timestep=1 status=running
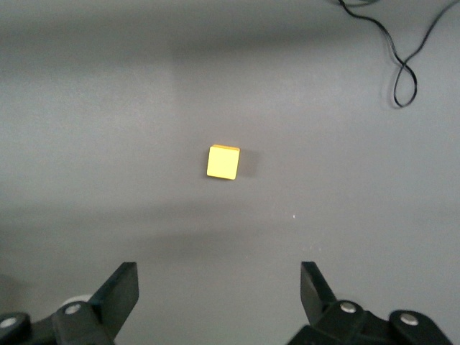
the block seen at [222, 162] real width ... 5.4 cm
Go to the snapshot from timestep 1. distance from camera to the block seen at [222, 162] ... 47.9 cm
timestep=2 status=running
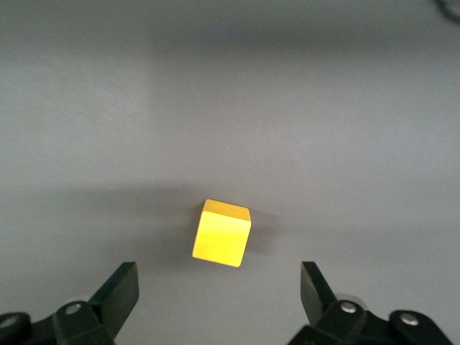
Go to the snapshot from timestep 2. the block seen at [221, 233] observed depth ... 27.2 cm
